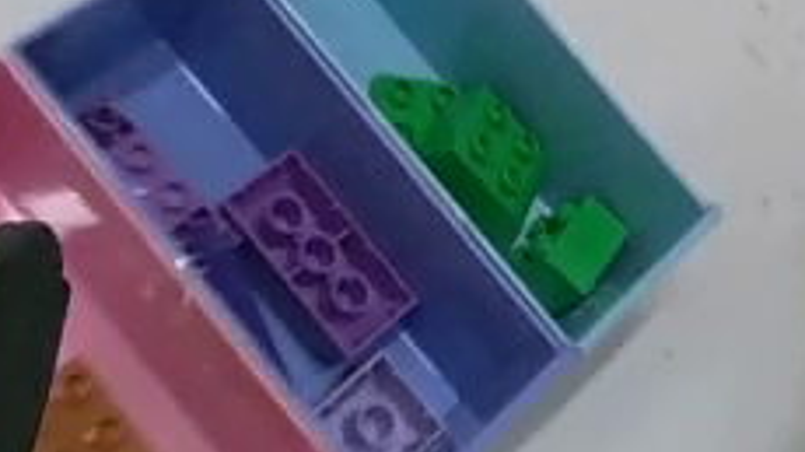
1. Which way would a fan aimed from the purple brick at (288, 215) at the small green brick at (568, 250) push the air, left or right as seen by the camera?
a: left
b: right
b
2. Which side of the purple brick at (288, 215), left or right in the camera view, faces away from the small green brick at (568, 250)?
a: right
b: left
b
